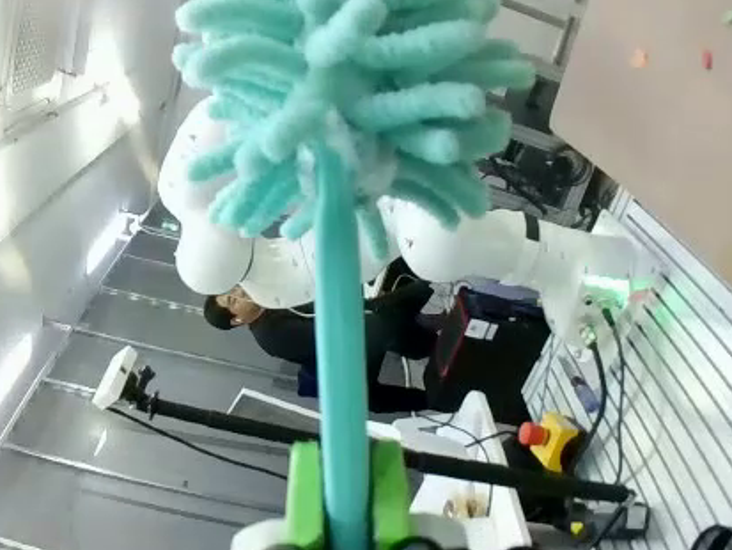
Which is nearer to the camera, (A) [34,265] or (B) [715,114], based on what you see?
(B) [715,114]

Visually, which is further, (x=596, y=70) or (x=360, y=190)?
(x=596, y=70)

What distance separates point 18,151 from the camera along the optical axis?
2682 millimetres

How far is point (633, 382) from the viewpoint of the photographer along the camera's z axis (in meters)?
0.876

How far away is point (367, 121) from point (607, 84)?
2.718 ft

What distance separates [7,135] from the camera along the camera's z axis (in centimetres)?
254.7

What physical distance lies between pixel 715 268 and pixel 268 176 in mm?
557

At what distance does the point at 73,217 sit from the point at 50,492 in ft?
5.336

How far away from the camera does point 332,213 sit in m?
0.132

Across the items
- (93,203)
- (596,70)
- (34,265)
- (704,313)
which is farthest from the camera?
(93,203)

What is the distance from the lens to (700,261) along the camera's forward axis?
0.586m

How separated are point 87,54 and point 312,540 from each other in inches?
147.31

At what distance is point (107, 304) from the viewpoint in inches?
176.87

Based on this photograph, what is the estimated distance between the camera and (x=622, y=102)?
797 millimetres

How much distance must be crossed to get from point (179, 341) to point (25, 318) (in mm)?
1453

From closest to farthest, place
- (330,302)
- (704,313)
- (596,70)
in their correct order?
(330,302)
(704,313)
(596,70)

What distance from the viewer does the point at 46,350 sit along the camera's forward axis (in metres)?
3.435

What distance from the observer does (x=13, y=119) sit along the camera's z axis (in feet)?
8.431

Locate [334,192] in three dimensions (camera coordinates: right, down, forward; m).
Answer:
(-0.007, -0.017, 0.133)

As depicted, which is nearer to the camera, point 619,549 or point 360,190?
point 360,190

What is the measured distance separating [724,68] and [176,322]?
14.432 feet

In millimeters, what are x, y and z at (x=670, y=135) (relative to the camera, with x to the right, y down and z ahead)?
(354, -163, 672)

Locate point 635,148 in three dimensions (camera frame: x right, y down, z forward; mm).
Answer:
(342, -162, 750)
